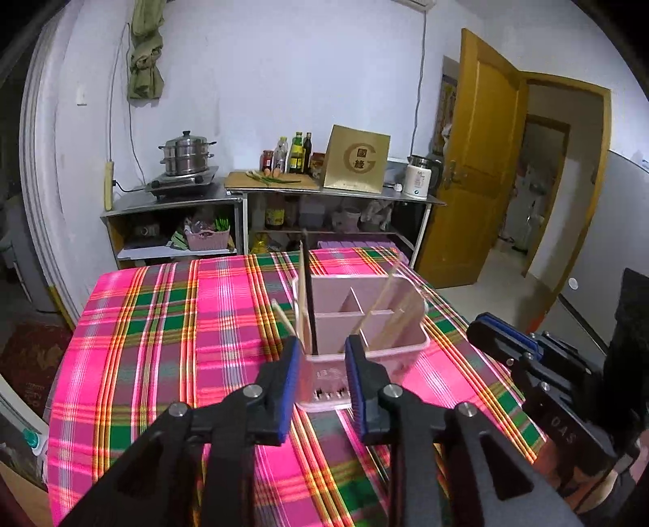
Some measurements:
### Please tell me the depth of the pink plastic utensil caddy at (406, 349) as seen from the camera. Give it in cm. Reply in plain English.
Depth: 24.4cm.

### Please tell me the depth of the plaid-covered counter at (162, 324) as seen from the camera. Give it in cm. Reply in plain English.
Depth: 35.8cm.

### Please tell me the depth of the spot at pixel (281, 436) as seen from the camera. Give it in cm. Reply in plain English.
Depth: 6.7cm.

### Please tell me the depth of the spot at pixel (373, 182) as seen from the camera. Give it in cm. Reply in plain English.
Depth: 115.2cm.

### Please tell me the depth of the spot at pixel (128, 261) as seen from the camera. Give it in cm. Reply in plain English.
Depth: 107.5cm.

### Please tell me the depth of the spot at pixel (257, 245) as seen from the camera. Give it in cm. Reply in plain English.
Depth: 148.5cm.

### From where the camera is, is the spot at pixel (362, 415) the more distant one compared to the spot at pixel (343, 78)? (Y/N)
N

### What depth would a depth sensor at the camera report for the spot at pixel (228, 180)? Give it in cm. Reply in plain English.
106.5cm.

